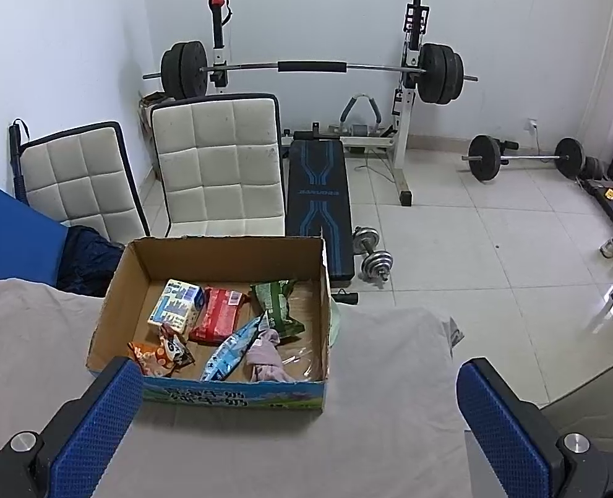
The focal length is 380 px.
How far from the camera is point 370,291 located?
1564mm

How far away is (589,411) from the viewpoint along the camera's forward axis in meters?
0.518

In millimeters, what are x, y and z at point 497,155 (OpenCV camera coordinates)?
(1120, -547, 1985)

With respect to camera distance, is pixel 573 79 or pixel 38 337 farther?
pixel 573 79

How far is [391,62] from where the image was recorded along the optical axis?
1.954 metres

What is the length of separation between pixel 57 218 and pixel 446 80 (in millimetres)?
1726

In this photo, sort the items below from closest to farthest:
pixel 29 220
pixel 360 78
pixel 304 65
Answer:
pixel 29 220, pixel 304 65, pixel 360 78

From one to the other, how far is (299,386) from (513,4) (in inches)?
90.89

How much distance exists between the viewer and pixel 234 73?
1.941 m

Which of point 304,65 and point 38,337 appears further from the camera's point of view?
point 304,65

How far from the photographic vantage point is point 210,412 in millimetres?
512

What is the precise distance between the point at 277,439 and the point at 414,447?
19.6 centimetres

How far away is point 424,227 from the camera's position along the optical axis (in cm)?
185.7

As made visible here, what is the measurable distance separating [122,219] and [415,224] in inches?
53.81

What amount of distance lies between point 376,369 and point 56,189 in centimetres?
108.2

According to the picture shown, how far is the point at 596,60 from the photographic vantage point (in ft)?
5.750

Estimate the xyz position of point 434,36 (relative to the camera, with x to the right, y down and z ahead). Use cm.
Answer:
(72.7, -119.9, 182.7)

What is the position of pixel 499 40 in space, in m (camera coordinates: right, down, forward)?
(1.149, -1.236, 1.800)

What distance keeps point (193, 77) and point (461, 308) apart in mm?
1616

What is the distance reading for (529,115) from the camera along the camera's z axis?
214.0 cm

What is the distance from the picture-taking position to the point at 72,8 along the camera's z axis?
1.068m

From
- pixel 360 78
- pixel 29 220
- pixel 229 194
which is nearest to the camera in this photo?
pixel 29 220
